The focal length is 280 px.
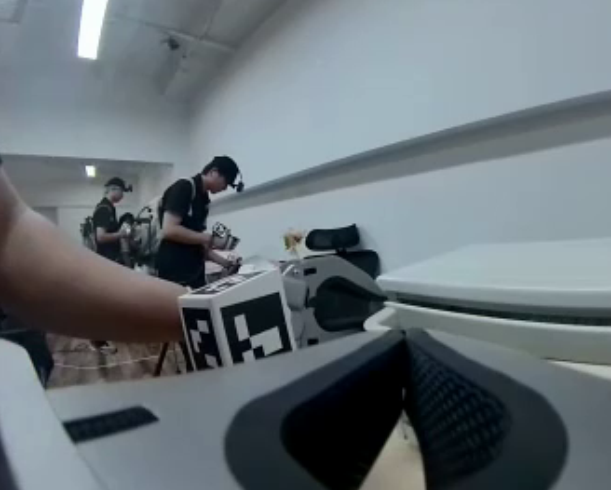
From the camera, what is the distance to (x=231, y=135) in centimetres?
293.9

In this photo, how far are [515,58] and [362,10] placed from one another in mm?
1103

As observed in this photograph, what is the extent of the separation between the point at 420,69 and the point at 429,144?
0.408m

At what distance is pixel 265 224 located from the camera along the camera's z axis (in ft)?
8.973

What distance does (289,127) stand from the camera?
2112mm

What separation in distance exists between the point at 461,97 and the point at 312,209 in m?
1.368

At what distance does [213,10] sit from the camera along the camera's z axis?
2313 millimetres

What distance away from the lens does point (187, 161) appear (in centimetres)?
422.3

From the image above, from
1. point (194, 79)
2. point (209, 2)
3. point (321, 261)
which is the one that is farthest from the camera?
point (194, 79)

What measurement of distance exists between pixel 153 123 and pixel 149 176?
757 mm

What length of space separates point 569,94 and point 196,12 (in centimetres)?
325.5

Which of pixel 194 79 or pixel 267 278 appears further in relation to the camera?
pixel 194 79

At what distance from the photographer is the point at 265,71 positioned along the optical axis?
2.346 metres

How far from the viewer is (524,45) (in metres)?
0.740

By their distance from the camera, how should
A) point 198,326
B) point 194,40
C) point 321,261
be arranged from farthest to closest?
point 194,40 → point 321,261 → point 198,326

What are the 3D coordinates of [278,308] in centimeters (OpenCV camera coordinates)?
(-1.8, 4.1, 19.2)

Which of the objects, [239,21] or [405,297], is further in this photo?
[239,21]

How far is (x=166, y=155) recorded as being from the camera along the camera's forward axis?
4.077 metres

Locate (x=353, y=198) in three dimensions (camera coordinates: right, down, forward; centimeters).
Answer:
(30.3, -30.2, 182.0)

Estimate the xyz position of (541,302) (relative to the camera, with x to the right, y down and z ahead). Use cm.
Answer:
(18.9, 5.9, 18.2)

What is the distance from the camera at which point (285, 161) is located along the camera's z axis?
219.1cm

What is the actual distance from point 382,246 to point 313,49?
1.521 metres

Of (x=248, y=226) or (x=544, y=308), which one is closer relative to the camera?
(x=544, y=308)
